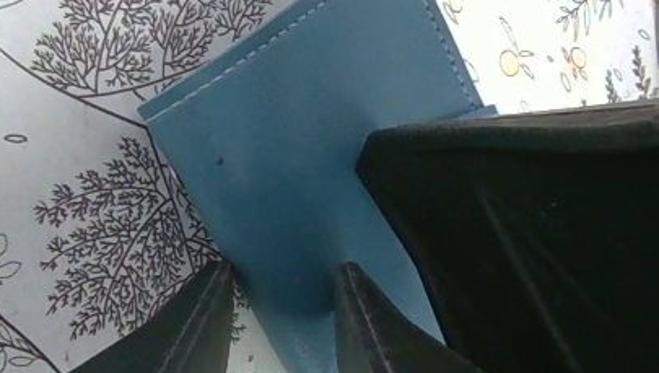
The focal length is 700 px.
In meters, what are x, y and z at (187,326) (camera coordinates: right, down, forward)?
(-0.021, 0.021, 0.102)

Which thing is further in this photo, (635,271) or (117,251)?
(117,251)

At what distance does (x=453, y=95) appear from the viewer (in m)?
0.16

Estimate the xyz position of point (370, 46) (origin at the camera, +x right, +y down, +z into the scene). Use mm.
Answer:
(8, -30, 151)

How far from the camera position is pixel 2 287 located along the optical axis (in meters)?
0.12

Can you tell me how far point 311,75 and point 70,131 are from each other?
4.9 centimetres

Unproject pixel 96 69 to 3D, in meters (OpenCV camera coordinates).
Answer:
(-0.046, -0.023, 0.137)

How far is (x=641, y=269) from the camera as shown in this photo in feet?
0.30

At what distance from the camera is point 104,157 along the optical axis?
0.14m

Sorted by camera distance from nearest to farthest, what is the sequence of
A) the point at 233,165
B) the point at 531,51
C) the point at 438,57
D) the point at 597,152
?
the point at 597,152, the point at 233,165, the point at 438,57, the point at 531,51

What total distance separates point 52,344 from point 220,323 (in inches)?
1.37

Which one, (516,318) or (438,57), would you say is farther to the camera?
(438,57)

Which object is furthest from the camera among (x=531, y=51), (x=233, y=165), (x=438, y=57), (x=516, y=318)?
(x=531, y=51)

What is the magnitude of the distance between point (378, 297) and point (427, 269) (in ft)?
0.06

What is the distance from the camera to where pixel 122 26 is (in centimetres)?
14.0

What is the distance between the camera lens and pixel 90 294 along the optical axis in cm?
13.5

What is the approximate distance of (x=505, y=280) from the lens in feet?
0.38

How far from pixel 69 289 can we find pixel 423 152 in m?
0.07

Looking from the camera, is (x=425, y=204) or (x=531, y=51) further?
(x=531, y=51)

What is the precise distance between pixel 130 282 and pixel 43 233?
0.02m

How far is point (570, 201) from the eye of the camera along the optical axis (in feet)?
0.33

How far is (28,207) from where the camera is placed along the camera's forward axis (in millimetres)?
128

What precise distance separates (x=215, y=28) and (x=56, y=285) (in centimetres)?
6.4
